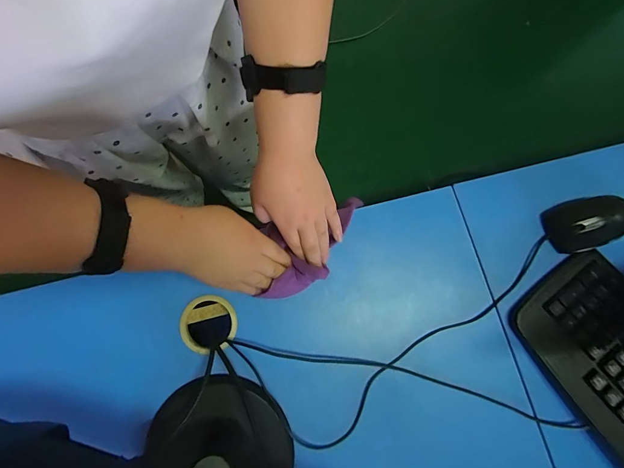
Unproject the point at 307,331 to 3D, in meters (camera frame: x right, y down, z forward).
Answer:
(-0.008, 0.117, 0.441)

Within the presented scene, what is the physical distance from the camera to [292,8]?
27.7 centimetres

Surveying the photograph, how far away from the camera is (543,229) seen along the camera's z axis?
0.486 meters

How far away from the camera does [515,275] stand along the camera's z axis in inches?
18.48

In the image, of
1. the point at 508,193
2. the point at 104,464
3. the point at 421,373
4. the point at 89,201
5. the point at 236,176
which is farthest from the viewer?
the point at 236,176

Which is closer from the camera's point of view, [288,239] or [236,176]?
[288,239]

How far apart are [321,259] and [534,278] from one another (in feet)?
0.869

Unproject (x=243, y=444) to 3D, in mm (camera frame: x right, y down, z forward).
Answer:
(-76, 225, 393)

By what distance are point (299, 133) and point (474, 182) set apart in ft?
0.910

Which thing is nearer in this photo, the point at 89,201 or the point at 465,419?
the point at 89,201

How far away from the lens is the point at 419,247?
1.559 feet

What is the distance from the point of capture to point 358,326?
0.447 meters

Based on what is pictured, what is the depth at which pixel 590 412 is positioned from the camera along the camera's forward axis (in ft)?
1.438

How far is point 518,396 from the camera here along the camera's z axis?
0.453m

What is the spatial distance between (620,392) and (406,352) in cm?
23.3

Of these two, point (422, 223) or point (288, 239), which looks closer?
point (288, 239)

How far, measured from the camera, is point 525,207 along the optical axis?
0.491 meters

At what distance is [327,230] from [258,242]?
0.087 metres

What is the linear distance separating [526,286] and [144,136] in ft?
1.627

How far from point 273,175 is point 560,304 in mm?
375

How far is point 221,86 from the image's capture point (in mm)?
453

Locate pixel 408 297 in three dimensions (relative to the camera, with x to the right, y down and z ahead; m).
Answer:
(0.119, 0.077, 0.462)

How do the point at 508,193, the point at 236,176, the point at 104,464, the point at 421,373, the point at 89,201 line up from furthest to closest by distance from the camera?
the point at 236,176 > the point at 508,193 > the point at 421,373 > the point at 104,464 > the point at 89,201
